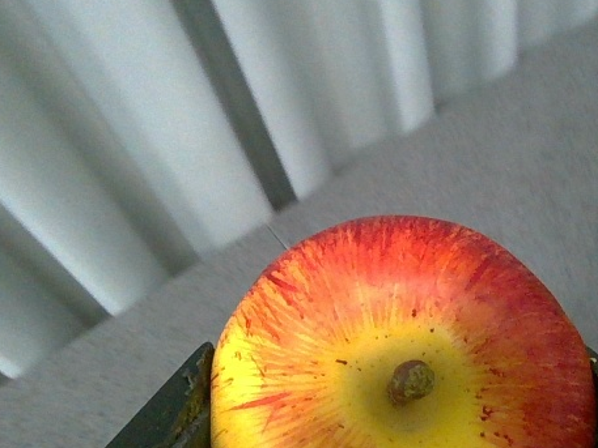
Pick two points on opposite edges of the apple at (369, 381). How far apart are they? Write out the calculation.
Actual size ≈ 5.8 cm
Edges: (212, 381), (592, 381)
Size in the image = 592 - 212 = 380 px
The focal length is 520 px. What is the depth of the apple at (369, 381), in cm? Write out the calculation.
Distance = focal length * actual size / size in the image = 520 * 5.8 / 380 = 7.9 cm
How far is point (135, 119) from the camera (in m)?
0.36
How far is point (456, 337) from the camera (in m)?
0.08
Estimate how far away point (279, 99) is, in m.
0.40
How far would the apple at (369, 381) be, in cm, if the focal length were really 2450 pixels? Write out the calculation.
Distance = focal length * actual size / size in the image = 2450 * 5.8 / 380 = 37.4 cm
